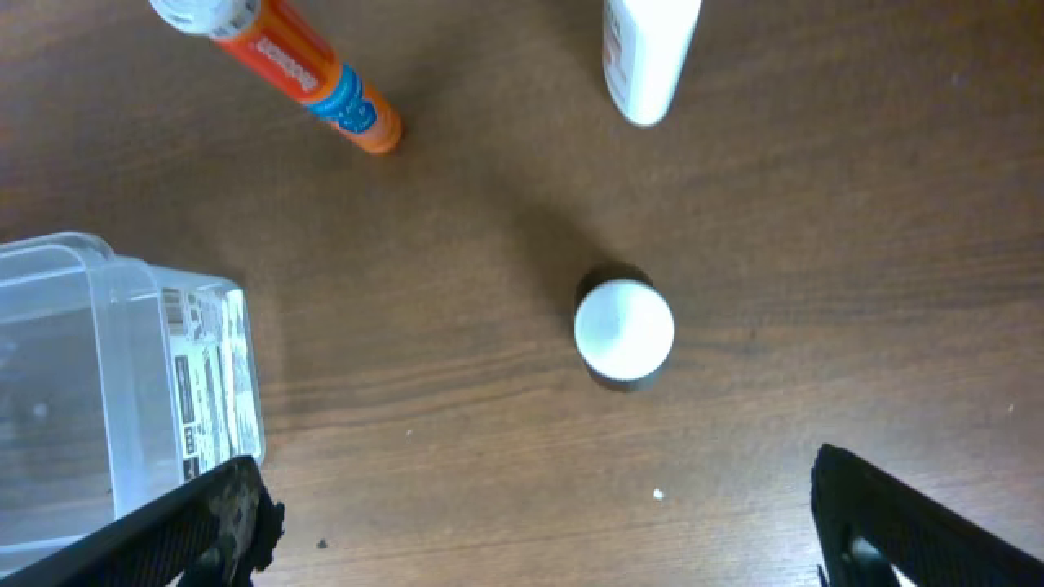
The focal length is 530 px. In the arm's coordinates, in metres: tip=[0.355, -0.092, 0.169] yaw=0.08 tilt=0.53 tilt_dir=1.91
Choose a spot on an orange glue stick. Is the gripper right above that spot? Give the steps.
Orange glue stick: pixel (255, 26)
Where the gripper would land: (570, 387)
Offset right in the picture ≈ -0.096 m
Offset up in the picture ≈ 0.126 m
Picture right, in the arm's axes = (cos(yaw), sin(yaw)) = (cos(0.08), sin(0.08)) = (0.997, 0.080)
Picture up, in the arm's axes = (-sin(yaw), cos(yaw)) = (-0.080, 0.997)
Move = offset right * picture right + offset up * picture up = -0.096 * (0.997, 0.080) + 0.126 * (-0.080, 0.997) = (-0.106, 0.118) m
Target = tip + move = (0.355, -0.092) + (-0.106, 0.118) = (0.249, 0.026) m
Distance to move = sqrt((-0.106)^2 + 0.118^2) = 0.159 m
Lined up (within 0.02 m)? 0.159 >= 0.02, so no
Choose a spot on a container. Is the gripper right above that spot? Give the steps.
Container: pixel (128, 380)
Where the gripper would land: (570, 387)
Offset right in the picture ≈ -0.168 m
Offset up in the picture ≈ 0.007 m
Picture right, in the arm's axes = (cos(yaw), sin(yaw)) = (cos(0.08), sin(0.08)) = (0.997, 0.080)
Picture up, in the arm's axes = (-sin(yaw), cos(yaw)) = (-0.080, 0.997)
Move = offset right * picture right + offset up * picture up = -0.168 * (0.997, 0.080) + 0.007 * (-0.080, 0.997) = (-0.168, -0.006) m
Target = tip + move = (0.355, -0.092) + (-0.168, -0.006) = (0.187, -0.098) m
Distance to move = sqrt((-0.168)^2 + (-0.006)^2) = 0.168 m
Lined up (within 0.02 m)? 0.168 >= 0.02, so no
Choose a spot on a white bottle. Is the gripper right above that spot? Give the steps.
White bottle: pixel (650, 25)
Where the gripper would land: (570, 387)
Offset right in the picture ≈ 0.033 m
Offset up in the picture ≈ 0.134 m
Picture right, in the arm's axes = (cos(yaw), sin(yaw)) = (cos(0.08), sin(0.08)) = (0.997, 0.080)
Picture up, in the arm's axes = (-sin(yaw), cos(yaw)) = (-0.080, 0.997)
Move = offset right * picture right + offset up * picture up = 0.033 * (0.997, 0.080) + 0.134 * (-0.080, 0.997) = (0.022, 0.136) m
Target = tip + move = (0.355, -0.092) + (0.022, 0.136) = (0.377, 0.044) m
Distance to move = sqrt(0.022^2 + 0.136^2) = 0.138 m
Lined up (within 0.02 m)? 0.138 >= 0.02, so no
